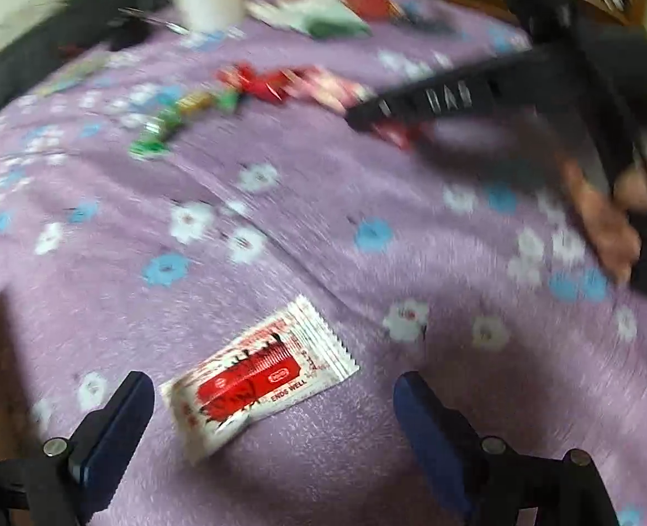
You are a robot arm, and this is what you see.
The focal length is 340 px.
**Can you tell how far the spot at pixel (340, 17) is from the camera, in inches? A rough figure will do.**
The spot at pixel (340, 17) sits about 12 in away.

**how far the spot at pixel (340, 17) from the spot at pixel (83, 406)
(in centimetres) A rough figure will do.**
roughly 40 cm

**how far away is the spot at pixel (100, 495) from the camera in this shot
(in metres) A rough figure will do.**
Looks like 0.05 m.

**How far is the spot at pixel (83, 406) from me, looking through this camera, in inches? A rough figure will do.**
I'd estimate 5 in.

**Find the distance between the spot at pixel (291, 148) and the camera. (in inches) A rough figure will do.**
Approximately 8 in.

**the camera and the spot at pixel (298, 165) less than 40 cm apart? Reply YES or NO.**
YES

